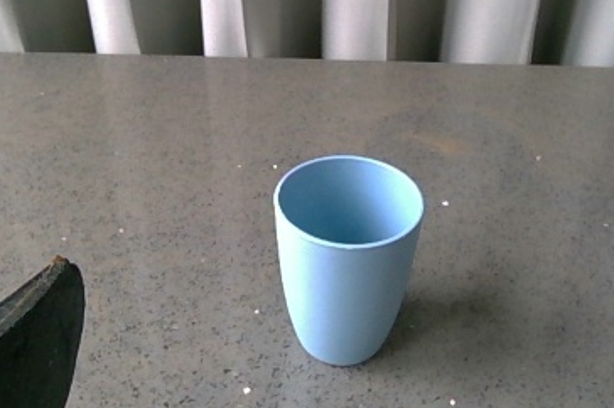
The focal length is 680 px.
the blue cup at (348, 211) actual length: 11.7 cm
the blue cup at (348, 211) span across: 6.7 cm
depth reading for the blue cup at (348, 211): 39.3 cm
